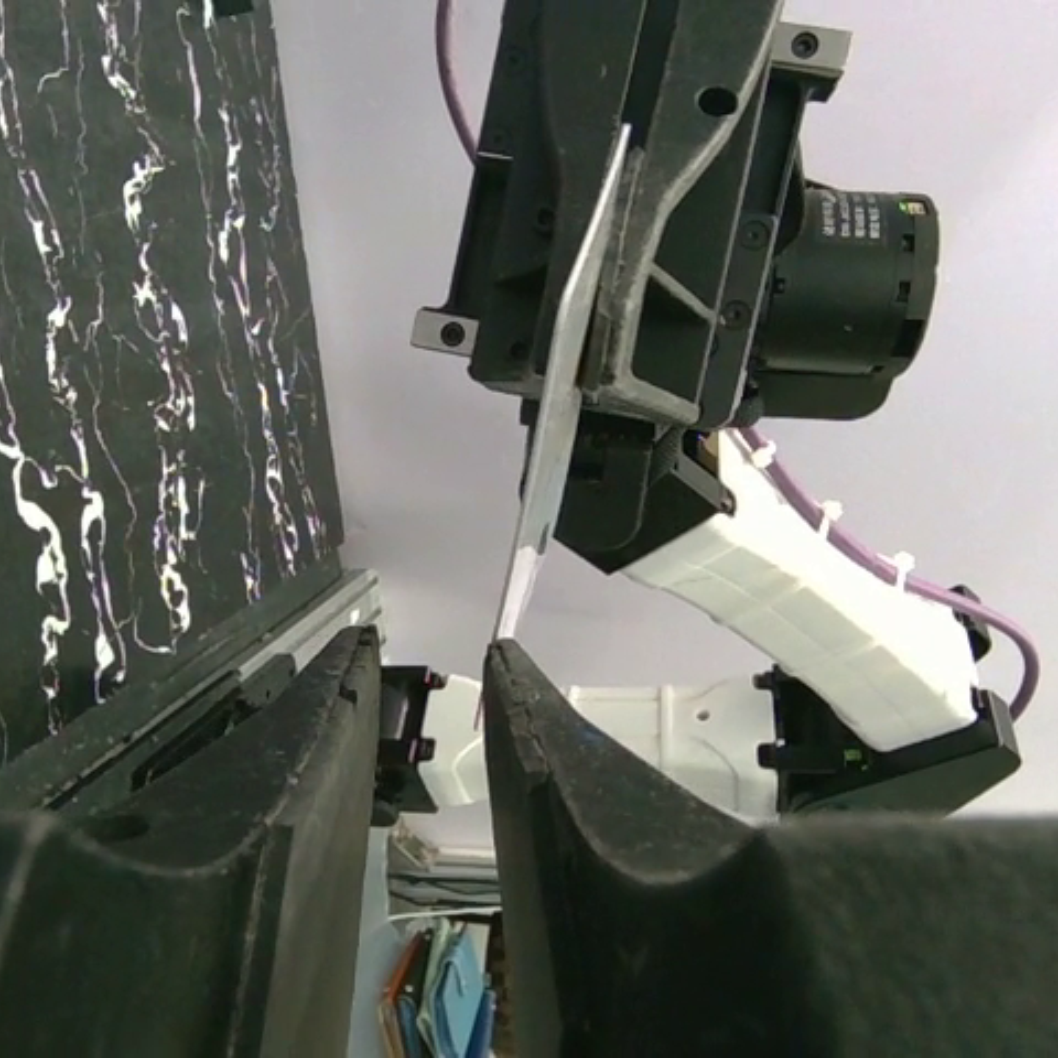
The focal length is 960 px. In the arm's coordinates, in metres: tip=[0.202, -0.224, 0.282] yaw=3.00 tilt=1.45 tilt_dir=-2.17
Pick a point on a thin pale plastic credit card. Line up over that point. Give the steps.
Thin pale plastic credit card: pixel (565, 375)
Going straight down, the gripper lands: left of the picture
Offset right in the picture ~ 0.044 m
Offset up in the picture ~ 0.061 m
Picture right, in the arm's axes = (cos(yaw), sin(yaw)) = (cos(3.00), sin(3.00)) = (-0.990, 0.141)
Picture up, in the arm's axes = (-sin(yaw), cos(yaw)) = (-0.141, -0.990)
Move = offset right * picture right + offset up * picture up = 0.044 * (-0.990, 0.141) + 0.061 * (-0.141, -0.990) = (-0.052, -0.054) m
Target = tip + move = (0.202, -0.224) + (-0.052, -0.054) = (0.150, -0.278) m
Length of the move = sqrt((-0.052)**2 + (-0.054)**2) = 0.075 m
Lined up already (within 0.02 m)? 0.075 >= 0.02, so no
